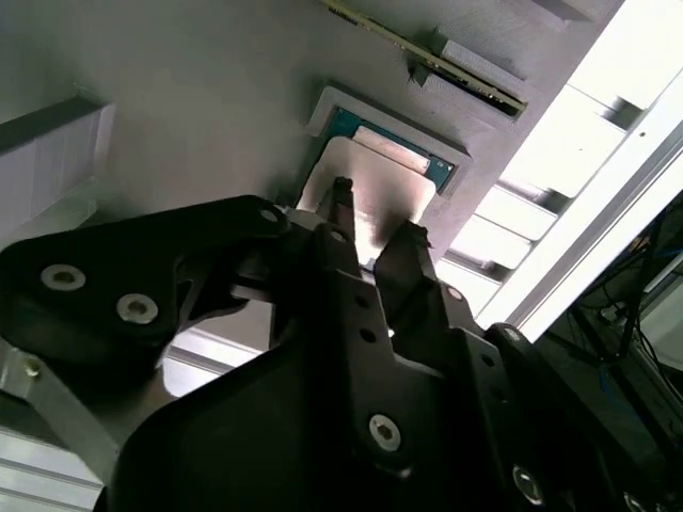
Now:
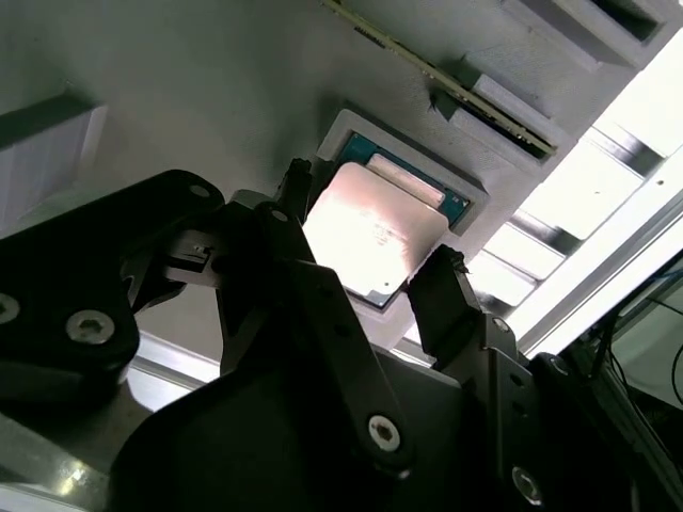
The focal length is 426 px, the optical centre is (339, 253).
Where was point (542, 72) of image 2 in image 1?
[512, 35]
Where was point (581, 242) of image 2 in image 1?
[571, 200]
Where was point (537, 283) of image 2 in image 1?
[532, 244]
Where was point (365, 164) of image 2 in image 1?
[351, 137]
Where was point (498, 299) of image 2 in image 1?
[497, 263]
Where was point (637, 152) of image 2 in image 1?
[619, 108]
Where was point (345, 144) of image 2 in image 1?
[331, 120]
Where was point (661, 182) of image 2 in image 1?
[643, 134]
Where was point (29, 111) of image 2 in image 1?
[46, 112]
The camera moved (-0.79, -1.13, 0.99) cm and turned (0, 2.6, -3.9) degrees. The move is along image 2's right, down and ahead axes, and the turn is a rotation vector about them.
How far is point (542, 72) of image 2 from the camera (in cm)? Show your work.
In image 1: (512, 35)
Lens distortion: small
Without the rotation = (512, 35) rotated by (0, -2.6, 3.9) degrees = (504, 50)
Parallax in x = 504 - 542 = -38 px
Pixels from centre = 504 - 339 = 165 px
Depth = (focal length × move right - pixels from centre × move ahead) / parallax = (426 × (-0.79) - 165 × 0.99) / (-38) = (-336.54 - 163.35) / (-38) = -499.89 / (-38) = 13.2 cm
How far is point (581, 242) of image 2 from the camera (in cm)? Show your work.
In image 1: (571, 200)
Lens distortion: small
Without the rotation = (571, 200) rotated by (0, -2.6, 3.9) degrees = (549, 216)
Parallax in x = 549 - 581 = -32 px
Pixels from centre = 549 - 339 = 210 px
Depth = (focal length × move right - pixels from centre × move ahead) / parallax = (426 × (-0.79) - 210 × 0.99) / (-32) = (-336.54 - 207.9) / (-32) = -544.44 / (-32) = 17.0 cm
